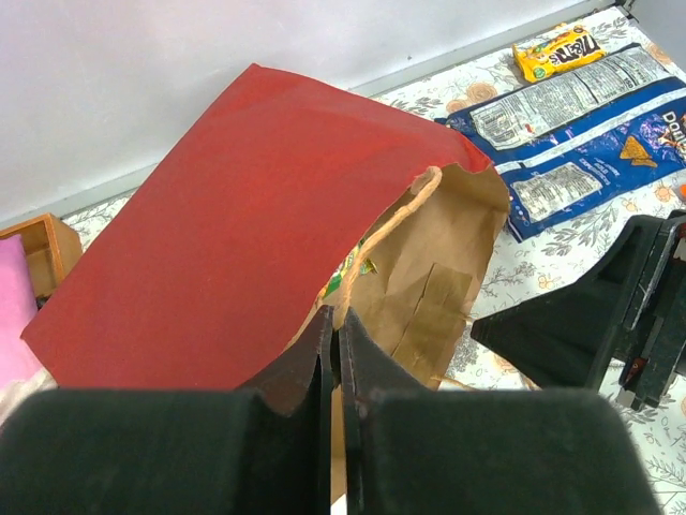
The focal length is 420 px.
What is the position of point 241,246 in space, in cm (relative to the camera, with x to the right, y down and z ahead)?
(-6.2, -1.0, 25.0)

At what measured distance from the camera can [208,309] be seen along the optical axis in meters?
0.239

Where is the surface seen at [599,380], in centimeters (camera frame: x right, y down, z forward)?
(12.2, 5.6, 19.8)

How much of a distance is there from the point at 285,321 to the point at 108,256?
0.152 meters

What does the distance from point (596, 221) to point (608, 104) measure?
0.146m

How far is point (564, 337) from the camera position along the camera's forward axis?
21.9 cm

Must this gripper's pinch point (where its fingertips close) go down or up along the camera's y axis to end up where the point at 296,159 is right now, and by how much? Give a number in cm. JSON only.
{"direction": "up", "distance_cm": 8.7}

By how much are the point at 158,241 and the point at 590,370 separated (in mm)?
263

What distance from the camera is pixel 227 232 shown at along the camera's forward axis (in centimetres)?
25.8

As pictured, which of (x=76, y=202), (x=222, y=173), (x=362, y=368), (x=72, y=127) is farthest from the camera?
(x=76, y=202)

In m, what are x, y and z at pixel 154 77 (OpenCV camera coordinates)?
(-0.187, -0.183, 0.406)

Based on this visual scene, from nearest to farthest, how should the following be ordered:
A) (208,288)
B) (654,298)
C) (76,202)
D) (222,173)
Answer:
(654,298), (208,288), (222,173), (76,202)

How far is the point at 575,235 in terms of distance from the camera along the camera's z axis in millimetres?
454

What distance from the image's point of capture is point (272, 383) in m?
0.081

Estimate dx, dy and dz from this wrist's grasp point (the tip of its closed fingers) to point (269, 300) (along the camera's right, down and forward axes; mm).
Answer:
(-37, 2, 78)

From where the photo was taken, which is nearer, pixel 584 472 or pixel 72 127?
pixel 584 472

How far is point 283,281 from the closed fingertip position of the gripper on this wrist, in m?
0.086

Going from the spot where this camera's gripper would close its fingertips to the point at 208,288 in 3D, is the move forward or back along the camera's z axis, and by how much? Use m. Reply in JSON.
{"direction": "forward", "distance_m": 0.095}

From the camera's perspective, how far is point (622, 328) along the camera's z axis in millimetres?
187

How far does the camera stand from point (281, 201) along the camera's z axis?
0.258 m

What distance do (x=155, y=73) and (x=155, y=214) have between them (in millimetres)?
196

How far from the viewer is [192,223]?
27.2cm

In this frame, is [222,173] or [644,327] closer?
[644,327]

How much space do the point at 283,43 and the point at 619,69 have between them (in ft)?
1.319

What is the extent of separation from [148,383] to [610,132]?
0.537m

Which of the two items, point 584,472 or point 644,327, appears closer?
point 584,472

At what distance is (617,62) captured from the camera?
1.660ft
